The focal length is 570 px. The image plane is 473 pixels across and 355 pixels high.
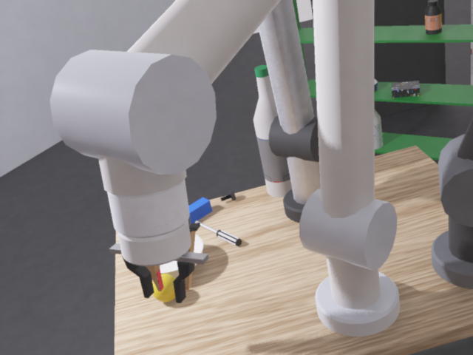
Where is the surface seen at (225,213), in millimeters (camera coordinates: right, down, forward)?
(-24, 82, 1306)

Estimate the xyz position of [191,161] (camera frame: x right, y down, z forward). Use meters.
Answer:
(-0.040, -0.014, 0.517)

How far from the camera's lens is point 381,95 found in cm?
205.3

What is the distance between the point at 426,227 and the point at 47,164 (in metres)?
3.094

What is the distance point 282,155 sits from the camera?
1.176 metres

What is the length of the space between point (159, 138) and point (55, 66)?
3752 mm

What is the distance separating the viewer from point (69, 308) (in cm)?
238.3

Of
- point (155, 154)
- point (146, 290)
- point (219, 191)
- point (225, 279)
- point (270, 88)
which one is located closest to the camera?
point (155, 154)

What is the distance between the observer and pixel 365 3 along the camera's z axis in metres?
0.729

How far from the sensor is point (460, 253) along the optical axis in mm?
957

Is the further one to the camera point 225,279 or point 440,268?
point 225,279

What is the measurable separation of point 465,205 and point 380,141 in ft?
4.251

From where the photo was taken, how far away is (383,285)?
94.8cm

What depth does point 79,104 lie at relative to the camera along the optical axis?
494mm

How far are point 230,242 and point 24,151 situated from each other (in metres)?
3.028

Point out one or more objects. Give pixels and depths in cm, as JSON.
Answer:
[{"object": "bottle", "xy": [262, 123], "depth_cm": 123.6}, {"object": "block", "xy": [199, 209], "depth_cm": 129.8}]

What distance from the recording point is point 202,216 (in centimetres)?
130.9

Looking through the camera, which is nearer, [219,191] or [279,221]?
[279,221]
